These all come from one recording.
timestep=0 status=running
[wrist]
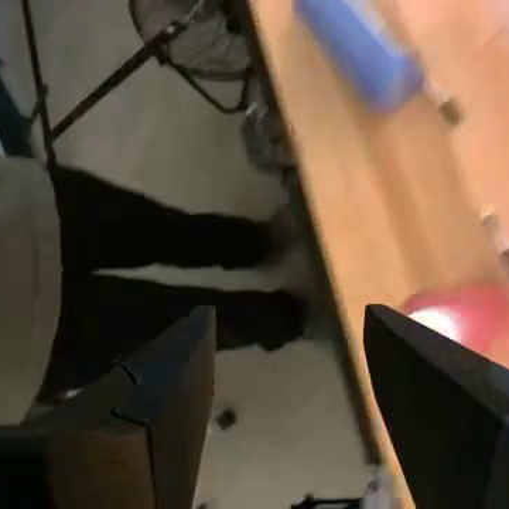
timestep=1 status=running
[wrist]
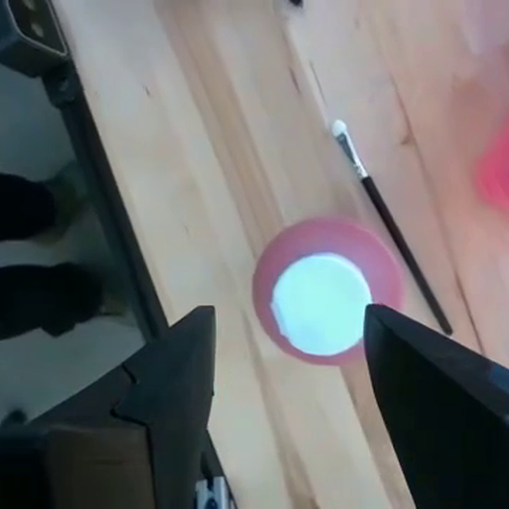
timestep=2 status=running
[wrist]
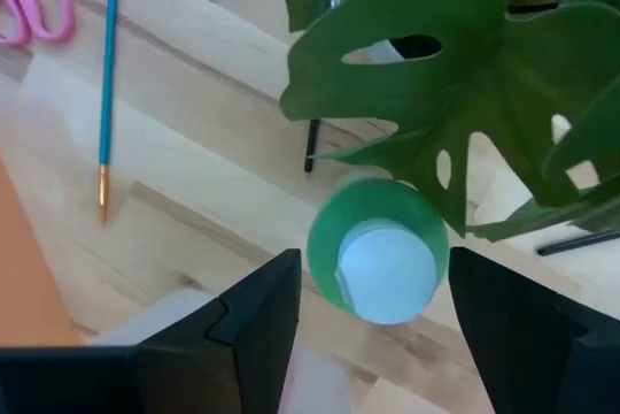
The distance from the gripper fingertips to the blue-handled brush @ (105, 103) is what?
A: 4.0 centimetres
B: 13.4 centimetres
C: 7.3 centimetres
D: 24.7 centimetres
D: 24.7 centimetres
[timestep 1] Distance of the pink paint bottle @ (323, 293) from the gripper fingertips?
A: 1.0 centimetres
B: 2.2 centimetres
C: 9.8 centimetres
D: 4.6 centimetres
B: 2.2 centimetres
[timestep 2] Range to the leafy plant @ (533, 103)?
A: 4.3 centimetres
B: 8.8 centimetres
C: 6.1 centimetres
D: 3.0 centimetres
B: 8.8 centimetres
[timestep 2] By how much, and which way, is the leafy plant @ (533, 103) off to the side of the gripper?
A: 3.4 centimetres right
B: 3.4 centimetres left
A: 3.4 centimetres right
